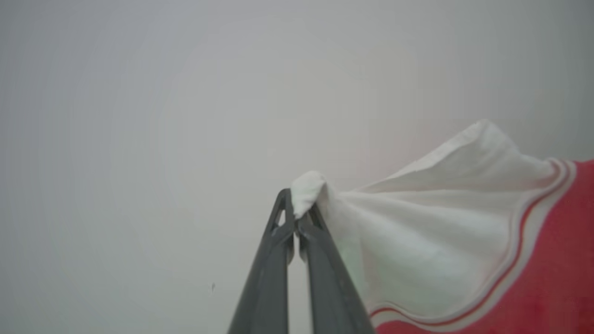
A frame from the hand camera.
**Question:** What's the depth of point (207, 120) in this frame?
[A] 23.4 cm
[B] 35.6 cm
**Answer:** B

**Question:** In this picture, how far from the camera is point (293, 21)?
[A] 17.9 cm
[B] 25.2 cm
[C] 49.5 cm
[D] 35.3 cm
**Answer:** D

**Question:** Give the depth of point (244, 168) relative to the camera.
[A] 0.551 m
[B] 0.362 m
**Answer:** B

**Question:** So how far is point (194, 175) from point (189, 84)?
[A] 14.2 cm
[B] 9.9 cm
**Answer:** A

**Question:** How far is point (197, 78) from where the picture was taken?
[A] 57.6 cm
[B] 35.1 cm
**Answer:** B

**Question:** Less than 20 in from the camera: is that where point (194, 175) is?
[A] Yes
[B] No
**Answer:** A

